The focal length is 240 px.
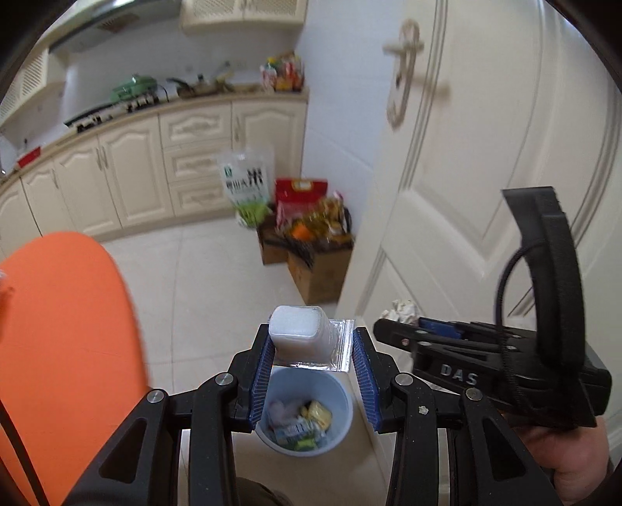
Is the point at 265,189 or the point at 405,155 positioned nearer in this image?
the point at 405,155

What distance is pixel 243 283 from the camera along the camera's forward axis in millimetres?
1161

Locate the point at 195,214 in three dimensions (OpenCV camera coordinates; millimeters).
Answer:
(-795, -353, 1539)

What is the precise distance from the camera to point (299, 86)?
1280 mm

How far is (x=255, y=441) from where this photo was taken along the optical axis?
0.643 m

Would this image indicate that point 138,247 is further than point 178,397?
Yes

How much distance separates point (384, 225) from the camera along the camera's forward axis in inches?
25.60

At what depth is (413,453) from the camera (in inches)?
1.82

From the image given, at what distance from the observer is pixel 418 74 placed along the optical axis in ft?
1.304

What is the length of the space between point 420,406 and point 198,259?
1.350 metres

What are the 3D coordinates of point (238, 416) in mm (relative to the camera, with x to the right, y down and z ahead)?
(-23, 47, 64)

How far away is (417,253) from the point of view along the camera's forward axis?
0.536 m

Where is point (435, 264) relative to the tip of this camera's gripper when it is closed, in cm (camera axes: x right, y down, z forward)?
(26.4, -3.9, 34.8)

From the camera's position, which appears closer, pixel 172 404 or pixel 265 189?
pixel 172 404

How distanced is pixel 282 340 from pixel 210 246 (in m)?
1.345

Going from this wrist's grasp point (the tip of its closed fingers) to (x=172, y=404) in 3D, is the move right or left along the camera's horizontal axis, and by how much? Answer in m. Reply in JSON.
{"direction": "left", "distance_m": 0.045}

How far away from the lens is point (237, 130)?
1291 mm

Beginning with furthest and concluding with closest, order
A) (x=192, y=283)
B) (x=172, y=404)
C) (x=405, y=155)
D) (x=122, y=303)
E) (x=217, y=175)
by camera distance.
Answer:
(x=217, y=175) → (x=192, y=283) → (x=405, y=155) → (x=122, y=303) → (x=172, y=404)

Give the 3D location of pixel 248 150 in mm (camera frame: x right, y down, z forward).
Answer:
(-378, -691, 1336)

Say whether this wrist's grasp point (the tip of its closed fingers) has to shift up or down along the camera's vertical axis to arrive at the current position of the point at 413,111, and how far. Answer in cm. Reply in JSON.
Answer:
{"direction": "up", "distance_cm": 39.6}

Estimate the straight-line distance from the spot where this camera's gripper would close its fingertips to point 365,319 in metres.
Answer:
0.710

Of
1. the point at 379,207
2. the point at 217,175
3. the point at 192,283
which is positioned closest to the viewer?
the point at 379,207

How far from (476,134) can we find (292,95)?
50.30 inches

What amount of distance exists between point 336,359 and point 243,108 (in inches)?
60.05

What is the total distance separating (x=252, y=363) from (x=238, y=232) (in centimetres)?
143.1

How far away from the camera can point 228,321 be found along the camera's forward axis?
999 mm

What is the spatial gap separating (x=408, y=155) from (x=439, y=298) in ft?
1.107
